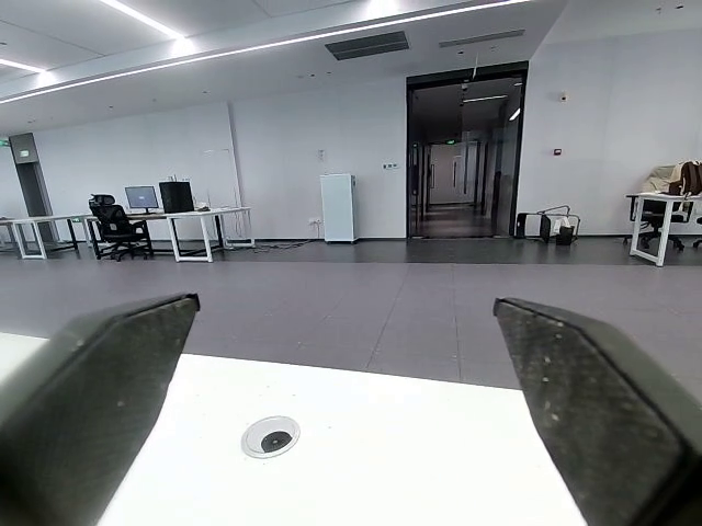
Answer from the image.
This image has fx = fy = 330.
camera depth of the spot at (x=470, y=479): 11 inches
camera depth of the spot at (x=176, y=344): 3 inches
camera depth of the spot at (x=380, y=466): 11 inches
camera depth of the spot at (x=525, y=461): 11 inches
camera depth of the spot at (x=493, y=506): 10 inches
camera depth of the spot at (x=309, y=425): 13 inches
